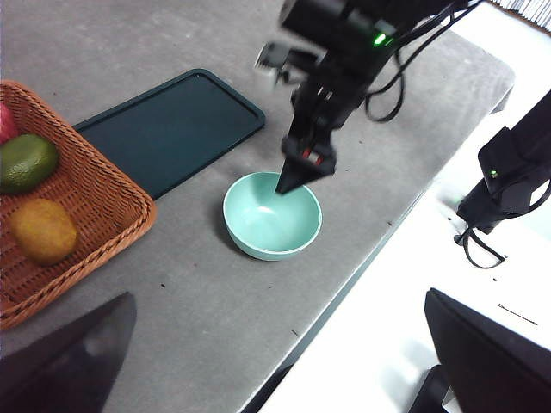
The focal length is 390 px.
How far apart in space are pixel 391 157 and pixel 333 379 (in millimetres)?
367

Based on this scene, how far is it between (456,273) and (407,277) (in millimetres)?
73

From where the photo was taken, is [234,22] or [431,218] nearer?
[431,218]

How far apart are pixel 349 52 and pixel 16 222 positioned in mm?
366

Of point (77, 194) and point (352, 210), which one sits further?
point (352, 210)

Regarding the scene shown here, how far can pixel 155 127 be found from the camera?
0.572 metres

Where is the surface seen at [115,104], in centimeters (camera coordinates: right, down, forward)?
(-24.8, -15.3, 58.6)

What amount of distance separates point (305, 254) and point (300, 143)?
145 millimetres

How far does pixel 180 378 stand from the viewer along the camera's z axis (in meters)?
0.391

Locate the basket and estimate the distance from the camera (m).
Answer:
(95, 216), 0.465 m

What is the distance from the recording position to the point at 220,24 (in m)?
0.761

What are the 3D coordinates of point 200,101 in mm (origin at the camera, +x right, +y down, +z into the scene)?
(-130, -167, 621)

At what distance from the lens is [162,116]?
1.926 ft

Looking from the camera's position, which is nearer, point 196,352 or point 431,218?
point 196,352

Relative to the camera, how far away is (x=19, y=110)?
494mm

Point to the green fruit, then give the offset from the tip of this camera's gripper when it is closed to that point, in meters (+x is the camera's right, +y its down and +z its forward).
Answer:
(26, 162), offset (-0.283, -0.079, 0.311)

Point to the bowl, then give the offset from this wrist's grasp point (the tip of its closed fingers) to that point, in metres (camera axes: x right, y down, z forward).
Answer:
(271, 216), offset (-0.015, -0.017, 0.393)

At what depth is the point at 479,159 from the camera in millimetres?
519

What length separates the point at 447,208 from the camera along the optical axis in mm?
592

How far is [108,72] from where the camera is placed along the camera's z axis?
24.53 inches
